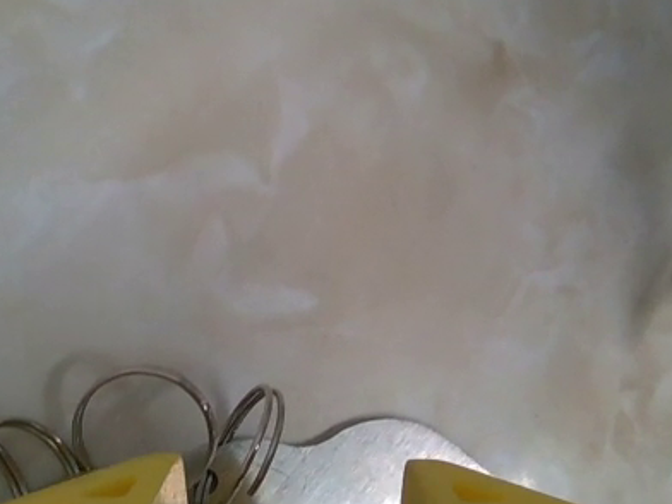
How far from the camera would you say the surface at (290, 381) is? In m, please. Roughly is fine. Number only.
0.13
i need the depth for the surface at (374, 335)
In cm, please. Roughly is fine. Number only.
13
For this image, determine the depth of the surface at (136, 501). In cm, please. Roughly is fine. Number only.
8
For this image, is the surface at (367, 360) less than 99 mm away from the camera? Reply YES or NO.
NO
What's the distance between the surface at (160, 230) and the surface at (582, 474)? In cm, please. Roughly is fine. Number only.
10
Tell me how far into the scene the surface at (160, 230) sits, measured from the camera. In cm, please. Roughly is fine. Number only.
12
